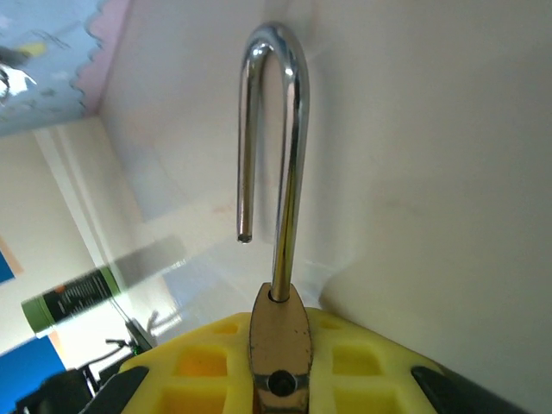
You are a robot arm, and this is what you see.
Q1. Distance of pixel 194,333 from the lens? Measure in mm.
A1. 78 mm.

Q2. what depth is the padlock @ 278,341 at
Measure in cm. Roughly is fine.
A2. 7 cm.

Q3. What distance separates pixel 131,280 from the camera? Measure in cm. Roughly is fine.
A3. 35 cm.

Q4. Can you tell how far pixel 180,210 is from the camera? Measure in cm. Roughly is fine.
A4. 14 cm.

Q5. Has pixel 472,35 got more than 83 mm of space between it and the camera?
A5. No.

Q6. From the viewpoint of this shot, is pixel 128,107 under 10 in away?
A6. Yes.

